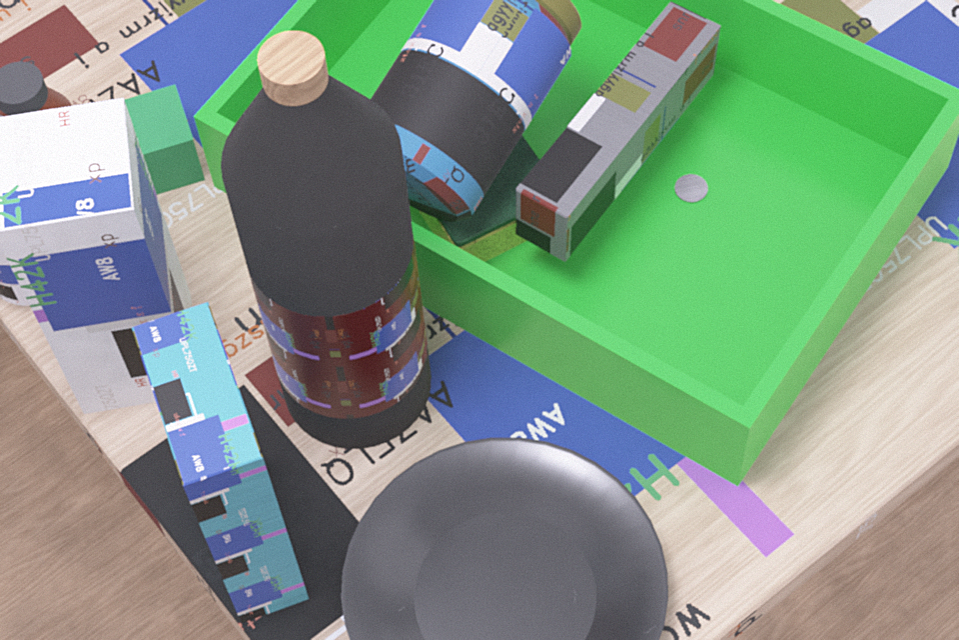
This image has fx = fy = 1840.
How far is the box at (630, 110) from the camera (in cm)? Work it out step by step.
Real size ≈ 17.7 cm
Edges: (528, 240), (704, 18)
Apparent size = √((704 − 528)² + (240 − 18)²) = 283 px
Distance from the camera = focal length × real size ÷ apparent size = 1840 × 17.7 ÷ 283 = 115.1 cm
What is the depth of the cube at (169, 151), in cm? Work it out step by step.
Real size ≈ 6.3 cm
Edges: (149, 92), (181, 187)
Apparent size = √((181 − 149)² + (187 − 92)²) = 100 px
Distance from the camera = focal length × real size ÷ apparent size = 1840 × 6.3 ÷ 100 = 115.9 cm
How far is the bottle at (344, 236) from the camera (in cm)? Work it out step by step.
Real size ≈ 8.5 cm
Edges: (242, 250), (412, 228)
Apparent size = √((412 − 242)² + (250 − 228)²) = 171 px
Distance from the camera = focal length × real size ÷ apparent size = 1840 × 8.5 ÷ 171 = 91.5 cm
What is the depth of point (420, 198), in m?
1.070
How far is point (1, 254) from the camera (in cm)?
106.9
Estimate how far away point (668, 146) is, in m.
1.163
